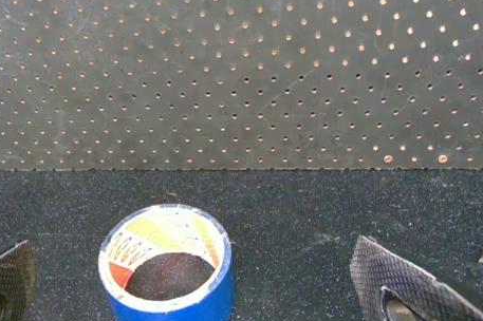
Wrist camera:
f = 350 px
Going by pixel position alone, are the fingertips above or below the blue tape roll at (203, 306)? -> Above
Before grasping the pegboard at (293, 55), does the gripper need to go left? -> Nope
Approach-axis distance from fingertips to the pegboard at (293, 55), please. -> About 9.8 inches
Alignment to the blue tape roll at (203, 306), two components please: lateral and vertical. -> Right: 0.2 inches / down: 4.3 inches
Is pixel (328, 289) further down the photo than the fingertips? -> Yep
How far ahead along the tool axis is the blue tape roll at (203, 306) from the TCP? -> About 2.3 inches
